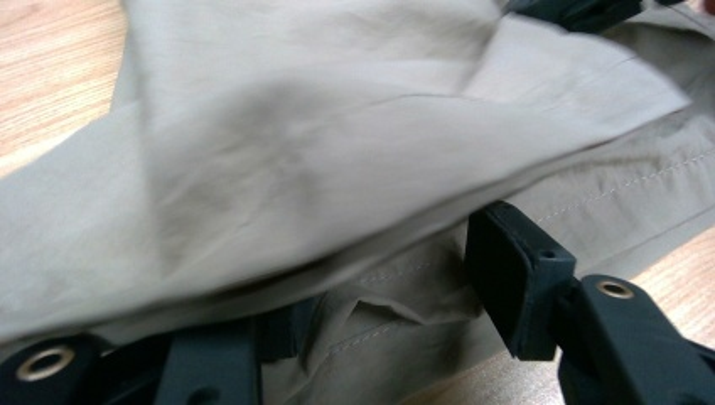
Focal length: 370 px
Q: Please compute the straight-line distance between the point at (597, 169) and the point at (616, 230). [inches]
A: Roughly 0.8 in
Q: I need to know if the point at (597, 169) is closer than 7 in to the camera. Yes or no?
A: Yes
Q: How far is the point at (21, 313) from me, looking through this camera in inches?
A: Roughly 3.2 in
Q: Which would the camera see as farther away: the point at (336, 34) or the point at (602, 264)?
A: The point at (336, 34)
